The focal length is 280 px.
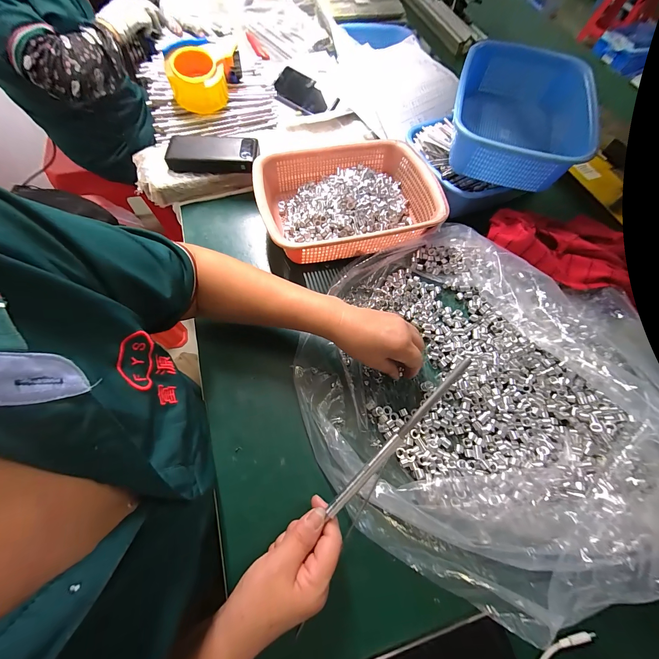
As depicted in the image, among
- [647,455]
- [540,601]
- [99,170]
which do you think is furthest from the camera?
[99,170]

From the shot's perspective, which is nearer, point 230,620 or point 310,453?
point 230,620

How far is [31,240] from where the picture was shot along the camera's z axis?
178 mm

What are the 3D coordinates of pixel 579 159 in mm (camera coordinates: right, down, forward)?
(346, -234, 389)

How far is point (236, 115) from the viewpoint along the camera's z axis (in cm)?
56.0

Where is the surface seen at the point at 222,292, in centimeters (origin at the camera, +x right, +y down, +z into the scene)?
(-13.0, -4.5, 34.2)

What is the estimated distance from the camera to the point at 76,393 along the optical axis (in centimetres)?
15.0

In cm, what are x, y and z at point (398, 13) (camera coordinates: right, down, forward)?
(19.2, -87.6, 78.0)

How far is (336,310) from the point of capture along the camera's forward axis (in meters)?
0.342

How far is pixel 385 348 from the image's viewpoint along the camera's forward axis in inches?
12.94

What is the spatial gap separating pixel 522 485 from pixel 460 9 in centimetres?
122.2

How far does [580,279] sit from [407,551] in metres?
0.435

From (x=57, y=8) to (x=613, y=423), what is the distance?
4.106 feet

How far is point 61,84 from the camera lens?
59.0 centimetres

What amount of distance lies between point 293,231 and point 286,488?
15.34 inches

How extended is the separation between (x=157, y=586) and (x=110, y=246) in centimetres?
25.4

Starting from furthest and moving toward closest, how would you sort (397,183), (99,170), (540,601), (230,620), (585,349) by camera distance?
(99,170), (397,183), (585,349), (540,601), (230,620)

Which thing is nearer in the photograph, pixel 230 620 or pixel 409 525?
pixel 230 620

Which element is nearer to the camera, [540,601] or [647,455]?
[540,601]

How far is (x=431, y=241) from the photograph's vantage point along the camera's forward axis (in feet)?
1.517

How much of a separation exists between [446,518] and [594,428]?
0.230m

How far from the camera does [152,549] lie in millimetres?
192

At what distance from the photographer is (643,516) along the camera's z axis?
0.289 metres
